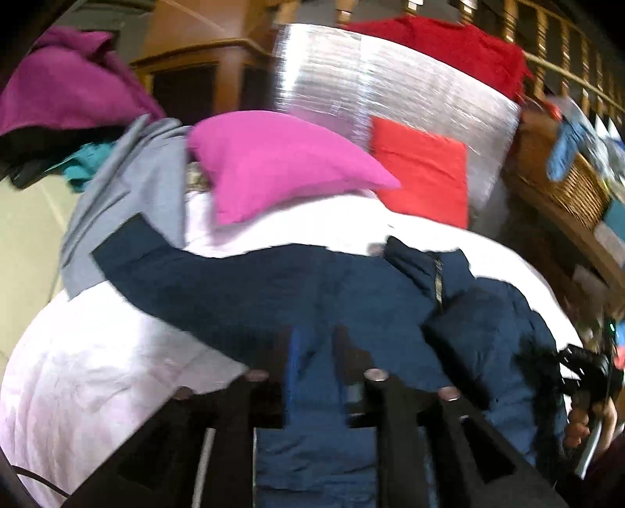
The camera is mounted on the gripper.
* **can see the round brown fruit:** no
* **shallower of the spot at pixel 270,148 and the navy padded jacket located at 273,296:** the navy padded jacket located at 273,296
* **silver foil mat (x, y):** 390,78
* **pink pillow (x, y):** 281,164
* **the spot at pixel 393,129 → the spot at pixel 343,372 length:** 86.6 cm
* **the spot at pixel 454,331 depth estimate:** 25.7 cm
